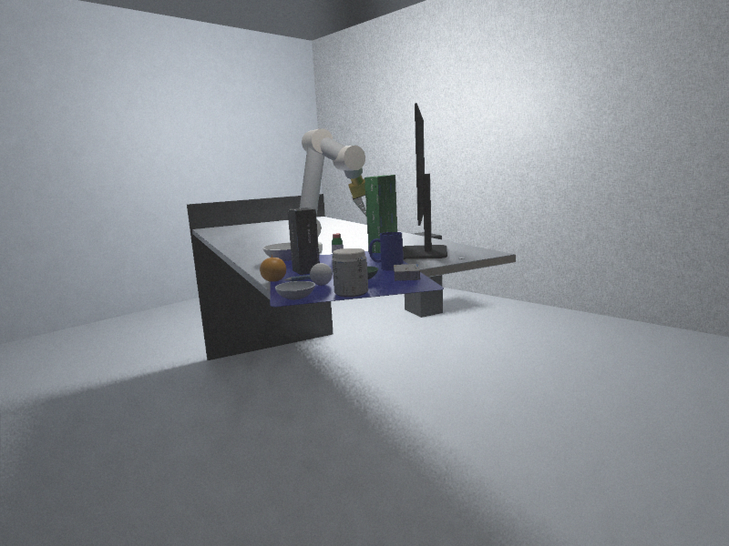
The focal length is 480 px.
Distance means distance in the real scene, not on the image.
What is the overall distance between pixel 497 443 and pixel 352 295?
1.20 metres

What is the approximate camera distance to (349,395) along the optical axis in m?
2.50

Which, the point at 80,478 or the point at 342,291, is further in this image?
the point at 80,478

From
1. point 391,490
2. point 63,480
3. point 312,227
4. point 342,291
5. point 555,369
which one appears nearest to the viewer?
point 342,291

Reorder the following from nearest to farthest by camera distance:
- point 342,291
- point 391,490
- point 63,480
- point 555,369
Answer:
point 342,291
point 391,490
point 63,480
point 555,369

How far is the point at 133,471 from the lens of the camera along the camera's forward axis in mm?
1948

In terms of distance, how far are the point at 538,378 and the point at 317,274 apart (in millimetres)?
1749

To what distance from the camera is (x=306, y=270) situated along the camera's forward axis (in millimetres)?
1492

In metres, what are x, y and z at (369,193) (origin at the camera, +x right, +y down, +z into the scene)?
(0.018, -0.289, 1.748)

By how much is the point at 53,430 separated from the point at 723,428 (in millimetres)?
3019

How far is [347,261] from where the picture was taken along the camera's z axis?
1.18 m

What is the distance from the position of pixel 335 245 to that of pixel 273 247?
272 millimetres

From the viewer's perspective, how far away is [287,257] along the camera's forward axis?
1.71 metres

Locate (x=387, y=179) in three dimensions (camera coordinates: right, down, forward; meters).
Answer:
(0.088, -0.352, 1.815)

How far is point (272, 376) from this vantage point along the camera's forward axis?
9.123 feet

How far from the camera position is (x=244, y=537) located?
1.57 meters

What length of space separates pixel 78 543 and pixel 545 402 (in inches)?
77.65

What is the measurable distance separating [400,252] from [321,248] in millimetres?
483

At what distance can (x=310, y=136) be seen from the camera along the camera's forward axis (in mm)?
1787

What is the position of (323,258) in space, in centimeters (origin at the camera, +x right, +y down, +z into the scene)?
(-14.9, -5.1, 173.0)

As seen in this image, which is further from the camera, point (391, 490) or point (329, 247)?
point (329, 247)

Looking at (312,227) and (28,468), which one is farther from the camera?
(28,468)

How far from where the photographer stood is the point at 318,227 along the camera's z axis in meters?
1.85
